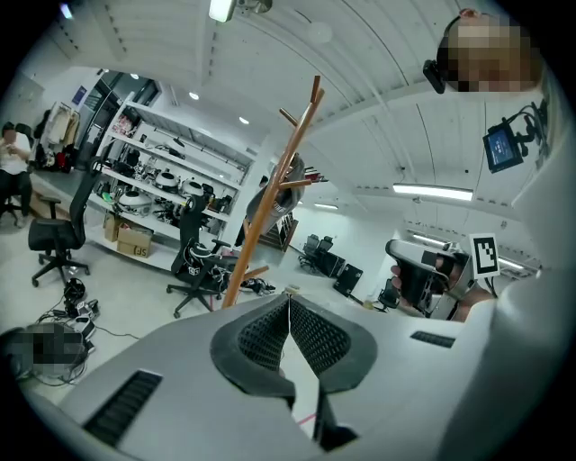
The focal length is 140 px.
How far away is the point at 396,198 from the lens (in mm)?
2616

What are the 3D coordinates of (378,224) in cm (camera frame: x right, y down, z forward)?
(282.9, -13.2, 370.4)

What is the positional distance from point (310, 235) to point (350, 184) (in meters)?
2.617

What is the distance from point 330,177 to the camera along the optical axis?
2.947 metres

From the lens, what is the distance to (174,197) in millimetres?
1328

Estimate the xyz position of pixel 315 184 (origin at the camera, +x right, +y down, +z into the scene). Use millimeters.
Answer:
(1032, -1577, 4589)

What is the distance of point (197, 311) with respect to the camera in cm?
118.8

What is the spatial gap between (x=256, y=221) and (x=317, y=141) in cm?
259.0

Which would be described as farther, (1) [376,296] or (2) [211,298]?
(1) [376,296]

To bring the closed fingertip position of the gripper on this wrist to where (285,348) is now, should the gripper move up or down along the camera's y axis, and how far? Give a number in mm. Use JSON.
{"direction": "down", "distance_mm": 1276}

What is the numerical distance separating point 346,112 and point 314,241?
413.9 cm

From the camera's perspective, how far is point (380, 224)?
3.662 m

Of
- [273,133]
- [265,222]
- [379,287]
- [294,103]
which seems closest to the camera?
[265,222]

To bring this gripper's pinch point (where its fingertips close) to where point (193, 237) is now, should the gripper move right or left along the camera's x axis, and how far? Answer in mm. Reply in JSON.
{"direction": "left", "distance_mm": 975}

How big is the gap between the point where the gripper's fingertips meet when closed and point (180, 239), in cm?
131.1

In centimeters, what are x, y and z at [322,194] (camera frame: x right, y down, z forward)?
(141.8, -132.1, 509.0)

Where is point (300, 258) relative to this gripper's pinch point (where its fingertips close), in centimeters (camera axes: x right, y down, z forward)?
(51.2, 105.1, 481.7)

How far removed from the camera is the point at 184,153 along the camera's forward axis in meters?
1.376

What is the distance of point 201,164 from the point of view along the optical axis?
513.8 cm

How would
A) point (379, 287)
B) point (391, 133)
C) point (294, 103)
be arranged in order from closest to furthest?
point (391, 133), point (294, 103), point (379, 287)

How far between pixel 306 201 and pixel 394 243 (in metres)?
6.230

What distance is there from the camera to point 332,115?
1.504 meters

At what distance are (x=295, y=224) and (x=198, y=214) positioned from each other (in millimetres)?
3903

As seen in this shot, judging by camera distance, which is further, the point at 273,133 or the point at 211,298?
the point at 273,133

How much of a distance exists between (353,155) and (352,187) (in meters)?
1.312

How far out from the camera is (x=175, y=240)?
2049 millimetres
